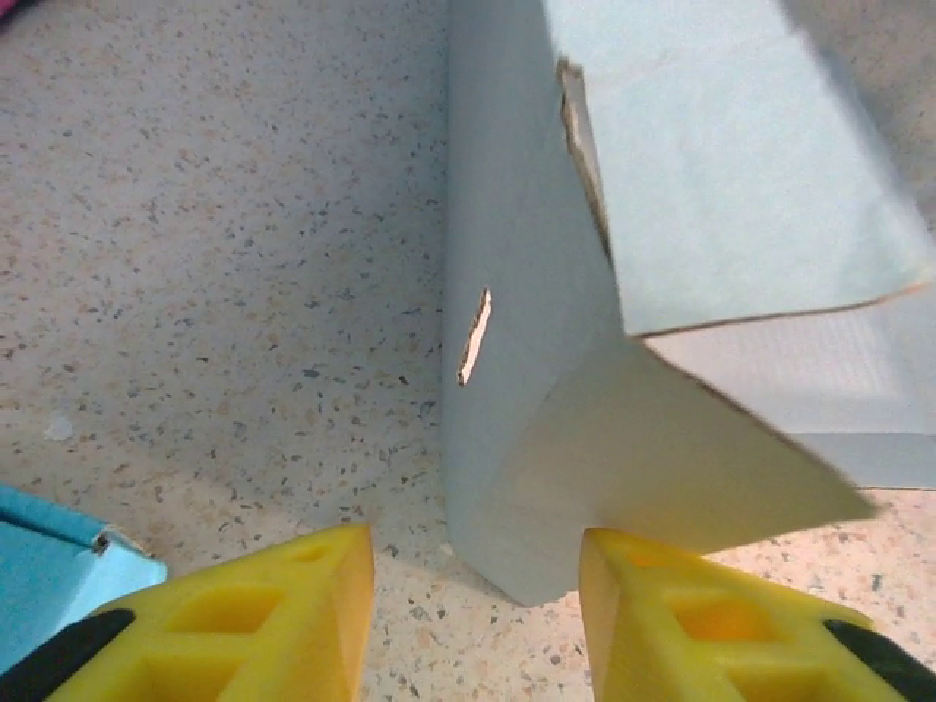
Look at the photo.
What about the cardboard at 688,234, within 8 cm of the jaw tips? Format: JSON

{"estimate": true}

